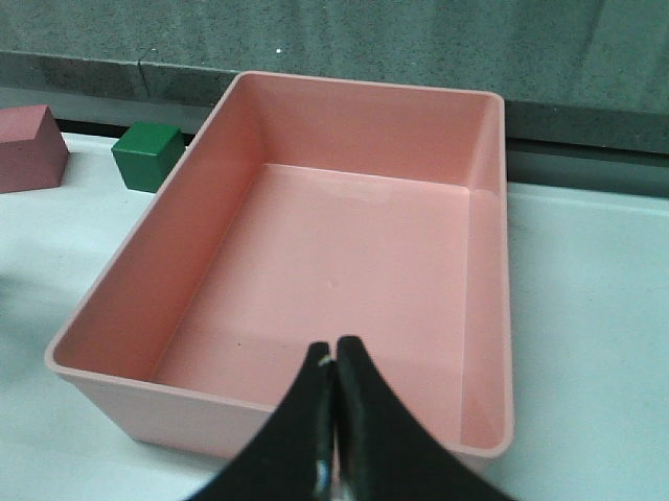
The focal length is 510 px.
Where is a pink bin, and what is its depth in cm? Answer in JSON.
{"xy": [330, 209], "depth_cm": 49.4}
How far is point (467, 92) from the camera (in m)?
0.450
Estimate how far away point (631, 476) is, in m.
0.326
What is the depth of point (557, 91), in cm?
46.9
